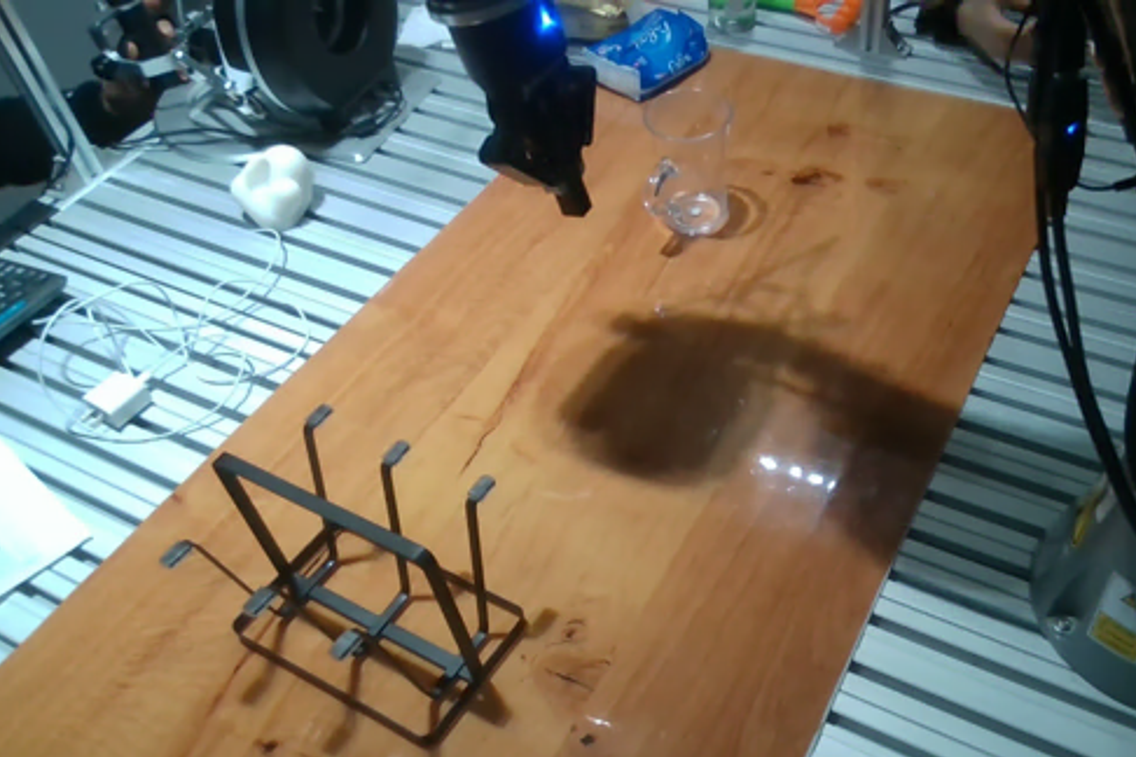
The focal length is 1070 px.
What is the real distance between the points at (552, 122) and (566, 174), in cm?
4.4
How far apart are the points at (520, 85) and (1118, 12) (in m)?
0.403
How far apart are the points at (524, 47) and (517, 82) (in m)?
0.025
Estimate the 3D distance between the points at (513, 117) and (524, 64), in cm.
4.0
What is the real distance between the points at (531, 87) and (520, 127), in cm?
2.9
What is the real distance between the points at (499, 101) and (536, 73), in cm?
3.5
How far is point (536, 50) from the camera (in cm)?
72.4
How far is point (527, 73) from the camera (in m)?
0.730
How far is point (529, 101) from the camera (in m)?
0.759
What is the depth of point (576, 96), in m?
0.818
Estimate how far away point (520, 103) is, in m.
0.752
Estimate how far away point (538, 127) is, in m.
0.773
